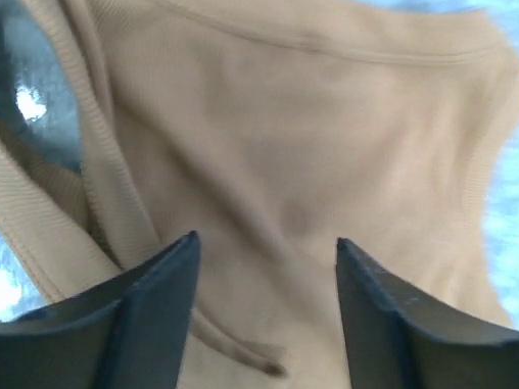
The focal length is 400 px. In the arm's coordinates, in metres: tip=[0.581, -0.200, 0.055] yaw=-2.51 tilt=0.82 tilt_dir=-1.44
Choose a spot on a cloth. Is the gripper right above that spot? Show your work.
Cloth: at (265, 115)
Where the gripper would land: (237, 225)
Offset right in the image ~ 0.013 m
Offset up in the image ~ 0.048 m
Image right, in the arm's axes = (cos(yaw), sin(yaw)) = (cos(-2.51), sin(-2.51)) = (-0.807, -0.590)
Image up, in the arm's axes = (-sin(yaw), cos(yaw)) = (0.590, -0.807)
Move = offset right * image right + offset up * image up = 0.013 * (-0.807, -0.590) + 0.048 * (0.590, -0.807) = (0.018, -0.046) m
New position = tip + move = (0.581, -0.200) + (0.018, -0.046) = (0.599, -0.246) m
Distance to move = sqrt(0.018**2 + (-0.046)**2) = 0.049 m
Lined up (within 0.02 m)? 0.049 >= 0.02, so no
